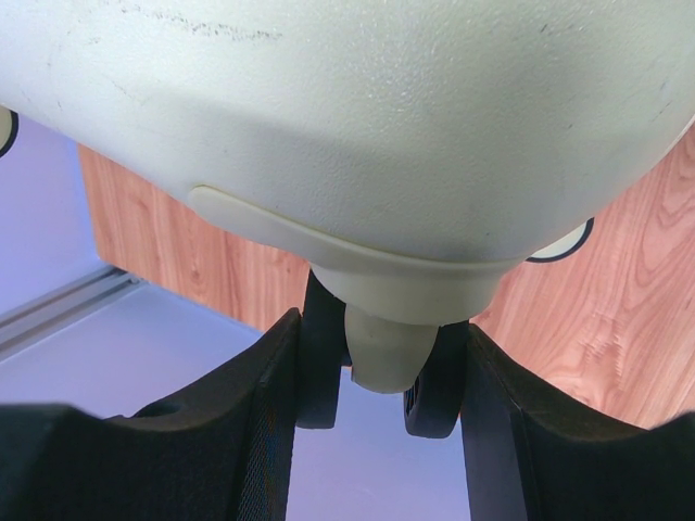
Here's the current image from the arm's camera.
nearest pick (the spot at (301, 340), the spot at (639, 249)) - the spot at (301, 340)
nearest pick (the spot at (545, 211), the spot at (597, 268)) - the spot at (545, 211)
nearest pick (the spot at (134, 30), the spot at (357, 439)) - the spot at (134, 30)
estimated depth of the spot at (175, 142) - 8 cm
